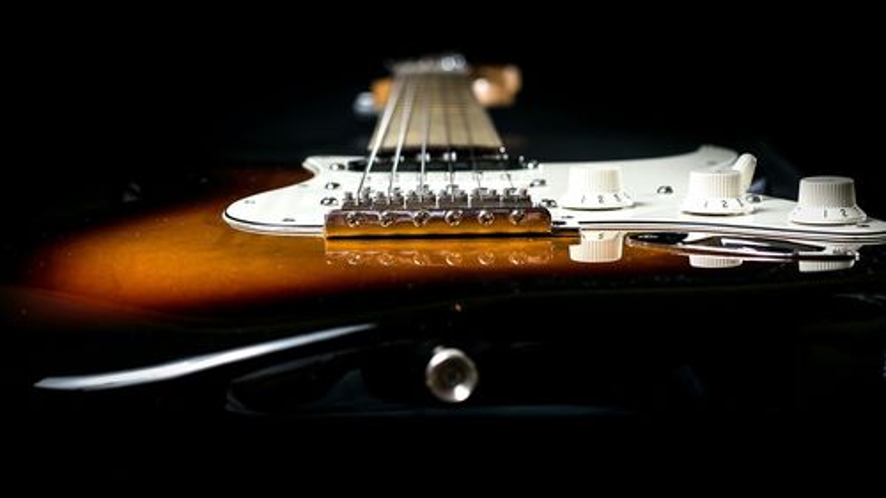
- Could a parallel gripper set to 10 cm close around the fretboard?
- Yes
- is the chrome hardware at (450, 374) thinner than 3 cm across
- Yes
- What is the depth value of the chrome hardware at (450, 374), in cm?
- About 50 cm
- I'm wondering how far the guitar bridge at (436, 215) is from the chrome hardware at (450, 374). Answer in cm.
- About 10 cm
